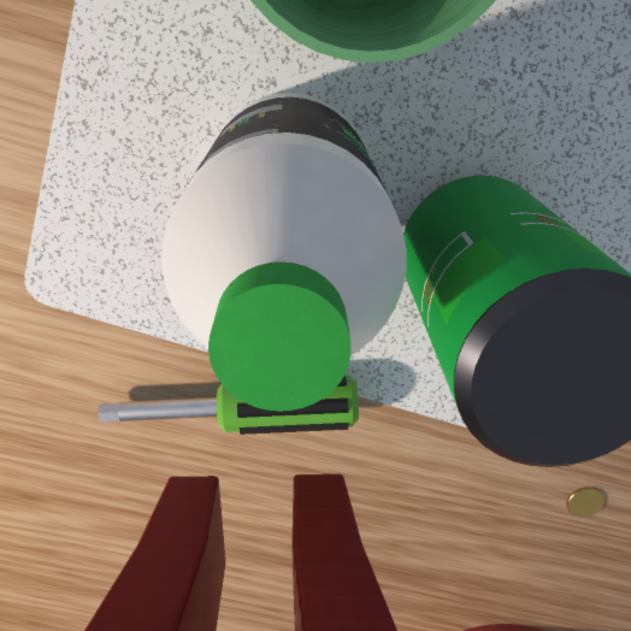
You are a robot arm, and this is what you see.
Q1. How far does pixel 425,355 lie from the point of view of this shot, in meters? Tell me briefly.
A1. The camera sees pixel 425,355 at a depth of 0.328 m.

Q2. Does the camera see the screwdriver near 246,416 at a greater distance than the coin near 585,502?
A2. no

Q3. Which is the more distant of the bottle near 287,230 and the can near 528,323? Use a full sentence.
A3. Looking at the bottle near 287,230 and the can near 528,323, the one further back is the can.

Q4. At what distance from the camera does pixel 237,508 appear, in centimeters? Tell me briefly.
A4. The distance from the camera to pixel 237,508 is 36.5 cm.

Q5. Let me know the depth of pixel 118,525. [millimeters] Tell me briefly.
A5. Pixel 118,525 appears at a camera distance of 368 mm.

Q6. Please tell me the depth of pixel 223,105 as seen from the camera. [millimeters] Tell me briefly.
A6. The distance from the camera to pixel 223,105 is 276 mm.

